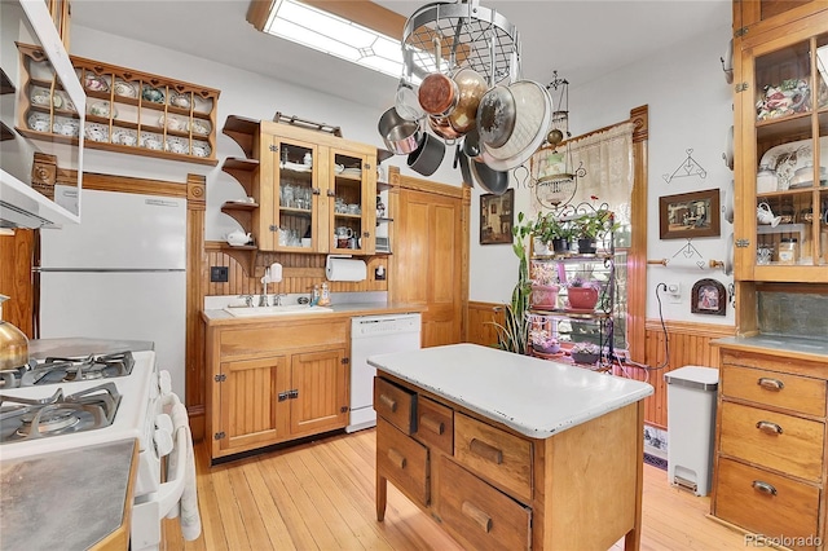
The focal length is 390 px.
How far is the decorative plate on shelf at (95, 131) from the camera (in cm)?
245.8
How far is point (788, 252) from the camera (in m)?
1.93
